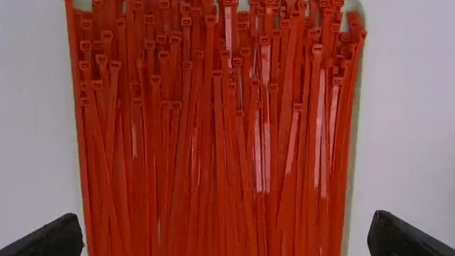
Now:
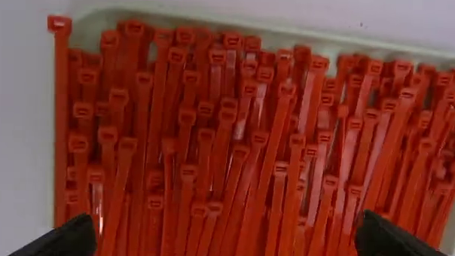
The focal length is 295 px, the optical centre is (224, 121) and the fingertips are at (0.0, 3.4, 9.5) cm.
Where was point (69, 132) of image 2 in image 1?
[79, 60]
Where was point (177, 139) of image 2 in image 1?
[146, 59]
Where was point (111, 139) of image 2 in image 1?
[104, 61]
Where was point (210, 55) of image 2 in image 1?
[159, 3]
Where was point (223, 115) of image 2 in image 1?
[172, 41]
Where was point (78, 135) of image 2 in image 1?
[84, 61]
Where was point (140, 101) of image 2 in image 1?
[120, 37]
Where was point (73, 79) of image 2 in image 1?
[78, 27]
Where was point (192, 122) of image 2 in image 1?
[153, 47]
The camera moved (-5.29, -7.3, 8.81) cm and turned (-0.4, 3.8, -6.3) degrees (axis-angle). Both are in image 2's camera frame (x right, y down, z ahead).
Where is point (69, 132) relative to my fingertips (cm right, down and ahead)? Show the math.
In image 1: (79, 60)
Lens distortion: small
With the camera's turn undone = (79, 60) rotated by (0.4, -3.8, 6.3) degrees = (62, 38)
Shift in y = 38 - 132 = -94 px
Pixels from centre = 38 - 121 = -83 px
Depth = (focal length * move down - pixels from centre * move ahead) / shift = (295 * (-7.3) - (-83) * 8.81) / (-94) = (-2153.5 - (-731.23)) / (-94) = -1422.27 / (-94) = 15.1 cm
Right of the camera = (x - centre x) * depth / focal length = (69 - 224) * 15.1 / 295 = -7.9 cm
Down from the camera = (y - centre y) * depth / focal length = (132 - 121) * 15.1 / 295 = 0.6 cm
From the fingertips = (right, down, depth) - fingertips = (-7.9, 0.6, 15.1) - (0.0, 3.4, 9.5) = (-7.9, -2.8, 5.6) cm
Between the fingers? no
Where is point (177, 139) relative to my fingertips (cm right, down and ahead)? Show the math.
In image 1: (146, 59)
Lens distortion: small
With the camera's turn undone = (146, 59) rotated by (0.4, -3.8, 6.3) degrees = (132, 46)
Shift in y = 46 - 139 = -93 px
Pixels from centre = 46 - 121 = -75 px
Depth = (focal length * move down - pixels from centre * move ahead) / shift = (295 * (-7.3) - (-75) * 8.81) / (-93) = (-2153.5 - (-660.75)) / (-93) = -1492.75 / (-93) = 16.1 cm
Right of the camera = (x - centre x) * depth / focal length = (177 - 224) * 16.1 / 295 = -2.6 cm
Down from the camera = (y - centre y) * depth / focal length = (139 - 121) * 16.1 / 295 = 1.0 cm
From the fingertips = (right, down, depth) - fingertips = (-2.6, 1.0, 16.1) - (0.0, 3.4, 9.5) = (-2.6, -2.4, 6.6) cm
Between the fingers? no
